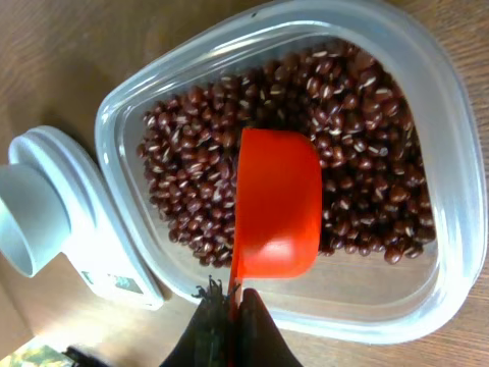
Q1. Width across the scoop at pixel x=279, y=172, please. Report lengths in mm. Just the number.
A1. 30

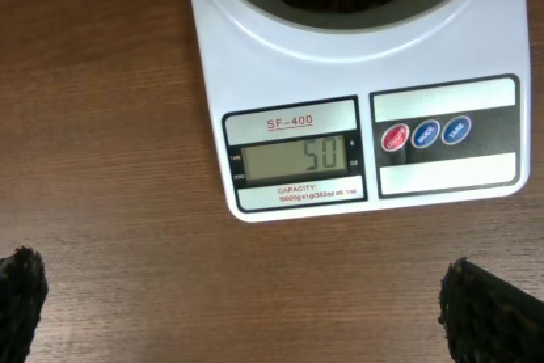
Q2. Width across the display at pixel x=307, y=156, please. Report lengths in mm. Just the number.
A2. 17

